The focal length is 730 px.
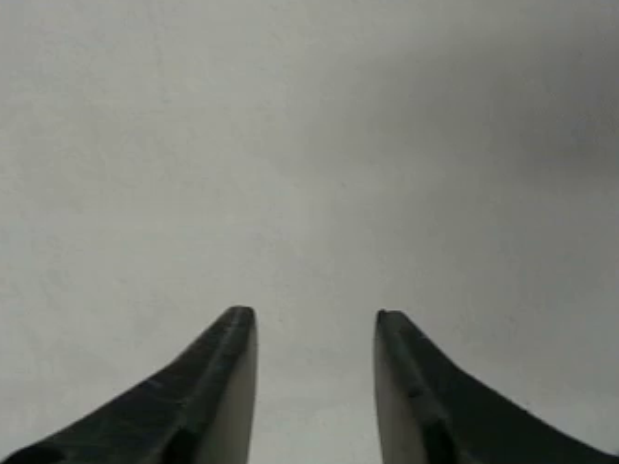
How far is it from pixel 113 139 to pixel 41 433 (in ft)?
0.380

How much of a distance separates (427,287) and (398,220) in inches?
0.87

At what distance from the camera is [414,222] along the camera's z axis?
0.677 feet

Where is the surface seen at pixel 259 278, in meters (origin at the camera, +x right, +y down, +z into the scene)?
(-0.015, 0.014, 0.223)

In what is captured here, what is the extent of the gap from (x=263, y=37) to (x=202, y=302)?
3.32 inches

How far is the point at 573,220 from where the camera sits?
0.646 ft

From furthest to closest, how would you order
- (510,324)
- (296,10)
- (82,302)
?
1. (82,302)
2. (510,324)
3. (296,10)

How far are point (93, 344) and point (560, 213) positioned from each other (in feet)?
0.505

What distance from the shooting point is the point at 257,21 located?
19.5 centimetres

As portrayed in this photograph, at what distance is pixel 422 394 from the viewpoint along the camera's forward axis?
0.317 ft

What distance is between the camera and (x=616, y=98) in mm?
183

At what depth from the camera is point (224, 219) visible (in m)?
0.218

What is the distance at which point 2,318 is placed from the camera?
24.7 cm

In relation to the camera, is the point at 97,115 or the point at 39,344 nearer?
the point at 97,115

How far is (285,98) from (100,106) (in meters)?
0.055

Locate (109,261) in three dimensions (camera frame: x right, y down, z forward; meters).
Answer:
(-0.063, 0.009, 0.231)

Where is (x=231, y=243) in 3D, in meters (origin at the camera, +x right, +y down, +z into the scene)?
(-0.023, 0.003, 0.220)

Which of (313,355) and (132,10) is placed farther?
(313,355)

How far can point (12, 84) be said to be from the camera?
0.706ft

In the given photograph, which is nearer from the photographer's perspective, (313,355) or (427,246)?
(427,246)

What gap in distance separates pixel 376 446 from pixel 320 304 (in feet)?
0.174

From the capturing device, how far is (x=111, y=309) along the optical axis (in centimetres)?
23.7

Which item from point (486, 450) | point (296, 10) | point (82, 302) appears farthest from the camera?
point (82, 302)
